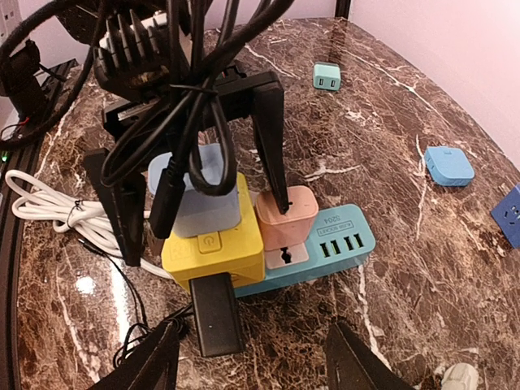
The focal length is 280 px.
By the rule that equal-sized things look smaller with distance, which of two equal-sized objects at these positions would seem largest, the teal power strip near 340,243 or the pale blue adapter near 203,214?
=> The pale blue adapter.
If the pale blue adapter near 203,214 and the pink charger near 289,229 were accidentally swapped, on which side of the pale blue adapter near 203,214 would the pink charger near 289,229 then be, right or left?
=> Left.
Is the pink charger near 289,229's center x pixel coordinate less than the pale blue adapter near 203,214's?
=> No.
